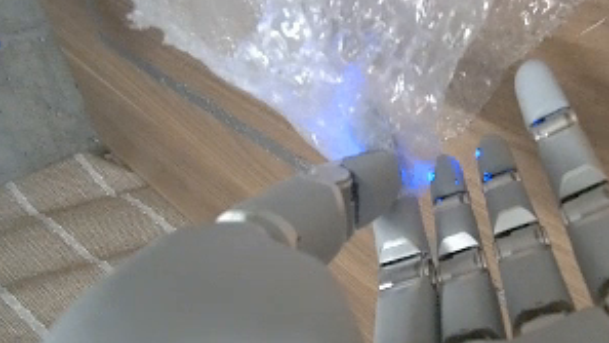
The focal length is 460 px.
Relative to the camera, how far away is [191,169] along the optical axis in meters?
0.718

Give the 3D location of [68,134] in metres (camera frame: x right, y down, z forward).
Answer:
(-0.424, -0.053, 1.026)

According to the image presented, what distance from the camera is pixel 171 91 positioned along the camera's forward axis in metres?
0.648

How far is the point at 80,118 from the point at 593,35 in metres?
0.994

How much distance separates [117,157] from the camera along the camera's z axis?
100.1 cm

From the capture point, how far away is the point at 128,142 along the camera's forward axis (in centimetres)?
90.2

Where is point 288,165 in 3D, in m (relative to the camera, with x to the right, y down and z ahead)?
(-0.011, -0.003, 0.489)

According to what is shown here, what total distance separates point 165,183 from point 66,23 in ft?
0.856

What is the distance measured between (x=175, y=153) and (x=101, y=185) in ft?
0.913

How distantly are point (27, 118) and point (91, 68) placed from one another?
0.194 metres

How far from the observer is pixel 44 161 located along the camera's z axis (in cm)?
101.5

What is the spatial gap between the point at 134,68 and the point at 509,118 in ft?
1.910

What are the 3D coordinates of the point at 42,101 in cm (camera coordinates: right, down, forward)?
(-44.2, -10.2, 97.9)

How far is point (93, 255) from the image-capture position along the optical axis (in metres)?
0.824

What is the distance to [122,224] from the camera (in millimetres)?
872

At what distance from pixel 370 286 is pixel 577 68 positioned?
30.4 cm

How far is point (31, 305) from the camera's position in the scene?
2.509 feet

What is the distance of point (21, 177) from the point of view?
991mm
